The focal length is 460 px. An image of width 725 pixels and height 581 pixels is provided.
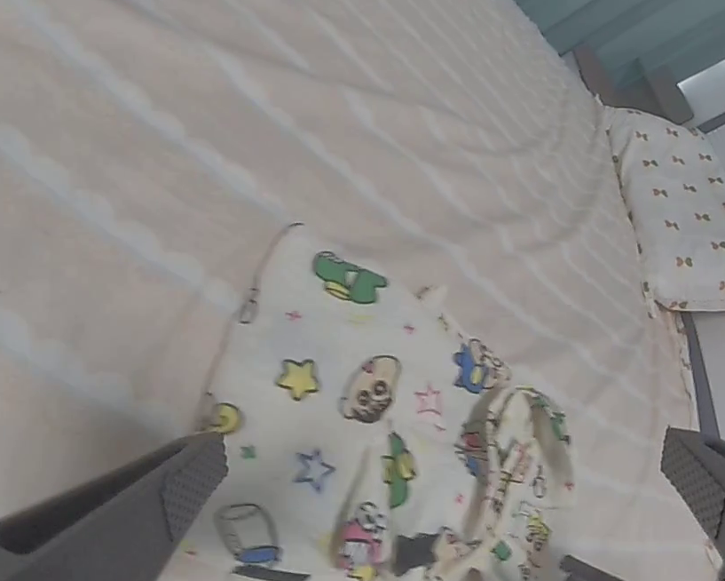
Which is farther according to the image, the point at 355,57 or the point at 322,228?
the point at 355,57

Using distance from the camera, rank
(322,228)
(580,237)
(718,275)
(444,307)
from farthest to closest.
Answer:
(718,275), (580,237), (444,307), (322,228)

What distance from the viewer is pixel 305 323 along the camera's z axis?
0.259 metres

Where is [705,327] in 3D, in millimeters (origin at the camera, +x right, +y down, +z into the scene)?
(859, 124, 980)

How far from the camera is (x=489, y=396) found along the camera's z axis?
342 mm

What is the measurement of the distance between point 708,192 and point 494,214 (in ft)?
3.000

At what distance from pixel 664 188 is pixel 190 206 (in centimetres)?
111.8

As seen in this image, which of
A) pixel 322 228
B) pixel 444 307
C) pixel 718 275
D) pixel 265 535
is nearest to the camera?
pixel 265 535

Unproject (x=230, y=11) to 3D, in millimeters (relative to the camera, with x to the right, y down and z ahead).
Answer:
(-117, -223, 335)

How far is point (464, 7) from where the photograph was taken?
0.717 meters

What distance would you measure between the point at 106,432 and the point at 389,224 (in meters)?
0.259

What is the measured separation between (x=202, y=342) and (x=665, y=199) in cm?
110.0

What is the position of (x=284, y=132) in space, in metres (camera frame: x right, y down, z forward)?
(-0.062, -0.118, 0.338)

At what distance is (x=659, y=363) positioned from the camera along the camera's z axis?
0.769 metres

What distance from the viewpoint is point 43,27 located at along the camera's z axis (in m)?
0.227

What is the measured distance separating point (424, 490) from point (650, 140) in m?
1.210

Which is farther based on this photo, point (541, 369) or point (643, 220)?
point (643, 220)

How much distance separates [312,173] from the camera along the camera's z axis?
0.345m

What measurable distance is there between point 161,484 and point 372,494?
0.616ft

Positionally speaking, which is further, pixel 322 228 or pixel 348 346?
pixel 322 228

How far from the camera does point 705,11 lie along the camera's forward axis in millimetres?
1127

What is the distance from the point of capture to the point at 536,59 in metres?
0.924

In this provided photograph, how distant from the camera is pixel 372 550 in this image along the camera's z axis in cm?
23.4
